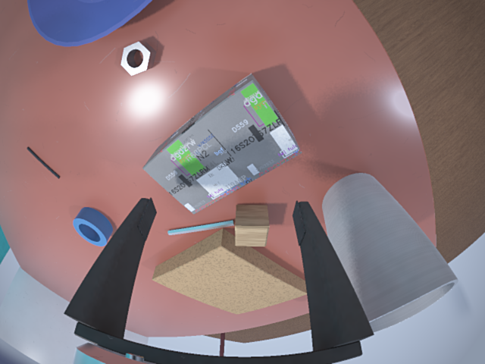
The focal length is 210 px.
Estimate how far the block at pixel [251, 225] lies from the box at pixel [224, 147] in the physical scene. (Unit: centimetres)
It's about 7.3cm.

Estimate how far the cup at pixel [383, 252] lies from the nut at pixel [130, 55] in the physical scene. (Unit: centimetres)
It's about 19.1cm.

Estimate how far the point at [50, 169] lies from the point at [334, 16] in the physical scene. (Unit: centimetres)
It's about 29.0cm.

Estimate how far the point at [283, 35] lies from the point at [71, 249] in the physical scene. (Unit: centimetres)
It's about 41.8cm.

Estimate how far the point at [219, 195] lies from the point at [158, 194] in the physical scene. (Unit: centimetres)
It's about 7.4cm.

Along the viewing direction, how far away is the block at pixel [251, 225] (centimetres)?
It's about 15.9cm away.

